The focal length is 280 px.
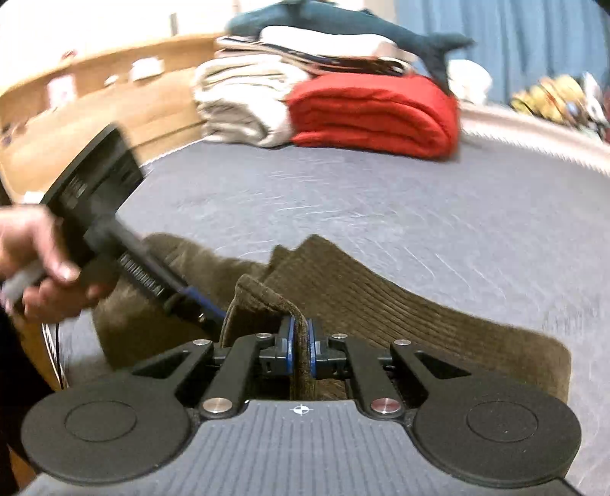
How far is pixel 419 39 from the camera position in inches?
27.29

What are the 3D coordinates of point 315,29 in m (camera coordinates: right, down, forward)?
(0.039, -0.895, 0.865)

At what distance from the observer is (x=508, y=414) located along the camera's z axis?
45 mm

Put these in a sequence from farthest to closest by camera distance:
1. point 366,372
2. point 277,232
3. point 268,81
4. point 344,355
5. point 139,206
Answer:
1. point 268,81
2. point 139,206
3. point 277,232
4. point 344,355
5. point 366,372

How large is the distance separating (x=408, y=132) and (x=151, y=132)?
3.579 ft

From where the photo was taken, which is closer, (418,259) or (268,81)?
(418,259)

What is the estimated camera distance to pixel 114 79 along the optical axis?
2.762ft

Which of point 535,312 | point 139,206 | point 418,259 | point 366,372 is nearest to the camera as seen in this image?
point 366,372

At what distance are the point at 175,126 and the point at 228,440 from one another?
1.440 m

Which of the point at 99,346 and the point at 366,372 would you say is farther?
the point at 99,346

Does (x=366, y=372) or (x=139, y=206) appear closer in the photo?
(x=366, y=372)

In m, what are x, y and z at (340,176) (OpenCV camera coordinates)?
(0.094, -0.211, 0.741)

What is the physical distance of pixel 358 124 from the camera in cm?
82.5

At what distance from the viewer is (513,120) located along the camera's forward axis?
925mm

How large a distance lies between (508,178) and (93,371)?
1049 mm

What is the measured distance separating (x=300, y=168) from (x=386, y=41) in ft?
1.920

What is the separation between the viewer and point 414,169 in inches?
29.44

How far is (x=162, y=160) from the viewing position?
3.866 ft

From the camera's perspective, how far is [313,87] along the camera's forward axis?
2.655 ft

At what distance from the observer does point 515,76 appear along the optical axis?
45.46 inches

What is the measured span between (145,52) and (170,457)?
56.61 inches

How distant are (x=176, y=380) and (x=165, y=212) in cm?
72.0

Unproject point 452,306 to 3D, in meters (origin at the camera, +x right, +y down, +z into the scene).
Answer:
(0.194, 0.066, 0.338)
